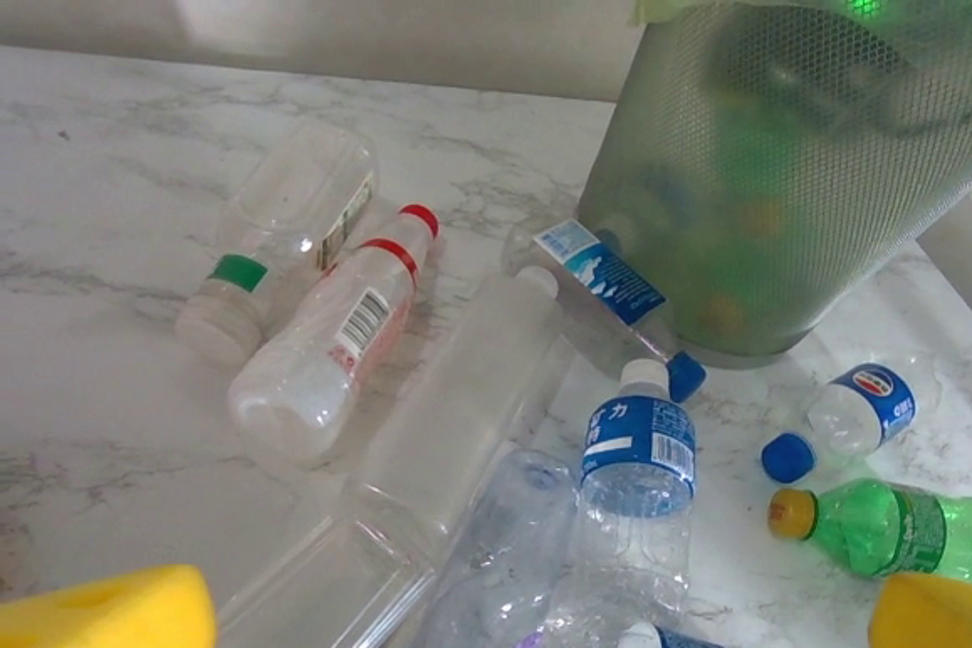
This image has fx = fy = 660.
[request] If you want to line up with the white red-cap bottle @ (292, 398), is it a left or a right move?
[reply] left
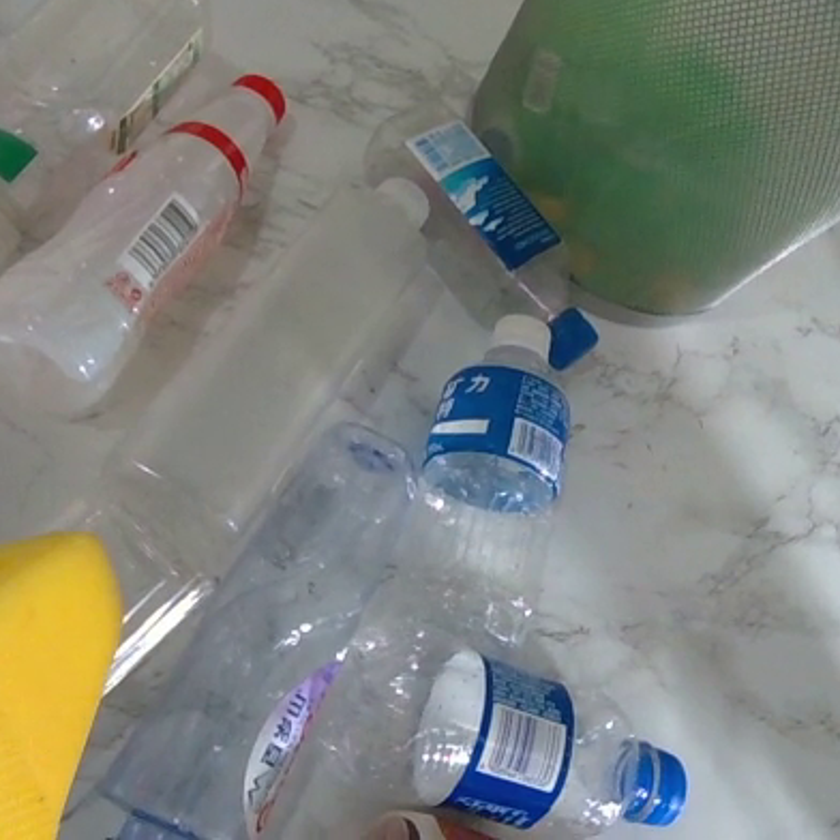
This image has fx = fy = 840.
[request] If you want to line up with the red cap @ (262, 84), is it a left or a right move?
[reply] left
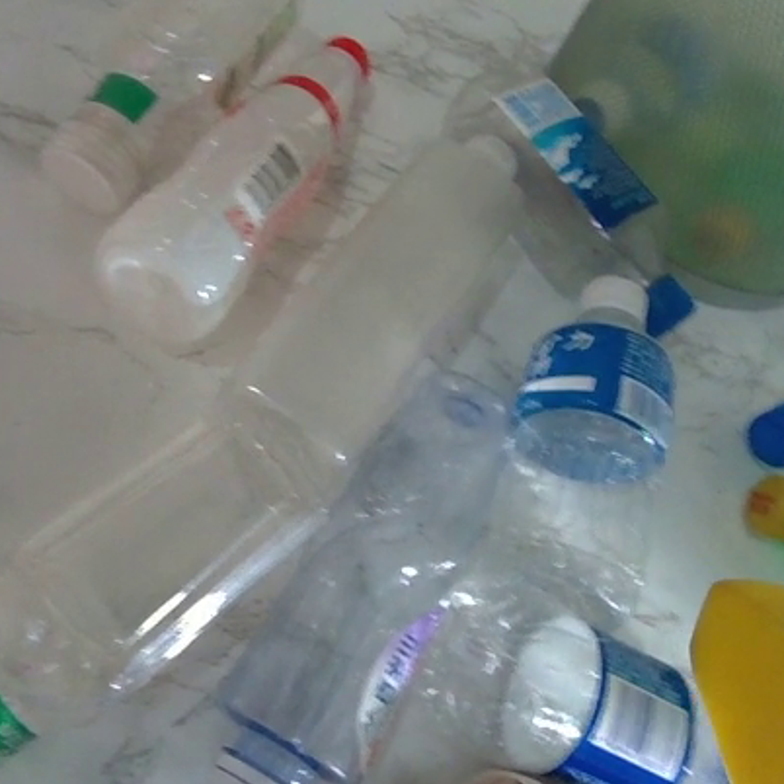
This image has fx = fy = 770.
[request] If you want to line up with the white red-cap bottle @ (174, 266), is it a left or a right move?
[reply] left
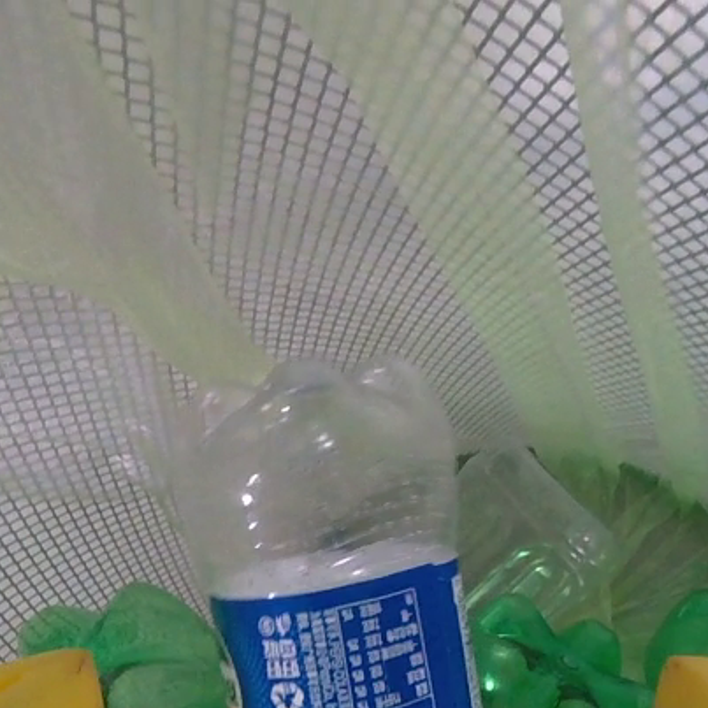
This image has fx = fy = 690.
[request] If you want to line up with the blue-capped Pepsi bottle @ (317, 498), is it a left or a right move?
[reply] left
